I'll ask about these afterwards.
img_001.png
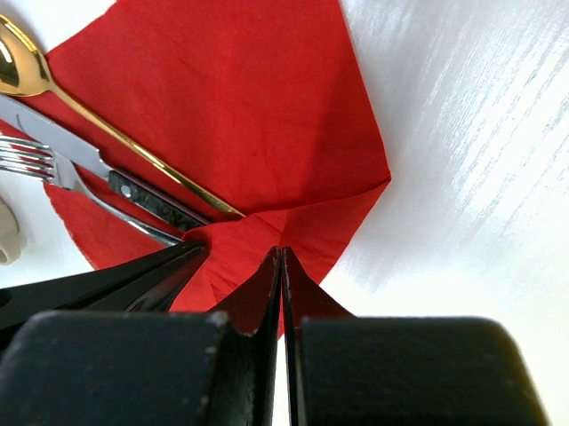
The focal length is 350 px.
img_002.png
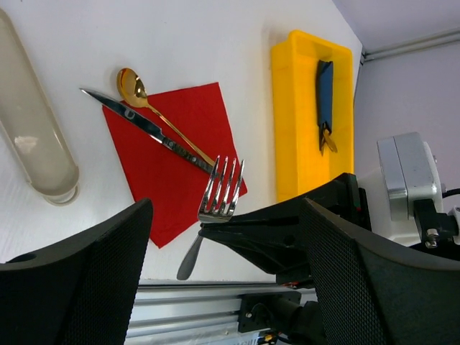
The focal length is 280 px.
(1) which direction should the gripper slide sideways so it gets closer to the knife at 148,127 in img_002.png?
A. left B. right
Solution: A. left
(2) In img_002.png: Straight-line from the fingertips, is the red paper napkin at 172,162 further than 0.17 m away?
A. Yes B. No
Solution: A. Yes
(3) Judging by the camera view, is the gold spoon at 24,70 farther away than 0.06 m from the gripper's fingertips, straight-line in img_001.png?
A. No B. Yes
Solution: B. Yes
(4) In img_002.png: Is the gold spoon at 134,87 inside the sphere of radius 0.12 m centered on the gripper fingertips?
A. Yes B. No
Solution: B. No
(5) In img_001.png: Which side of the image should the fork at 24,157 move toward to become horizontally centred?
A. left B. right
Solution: B. right
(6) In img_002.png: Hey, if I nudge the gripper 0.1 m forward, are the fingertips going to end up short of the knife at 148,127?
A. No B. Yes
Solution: B. Yes
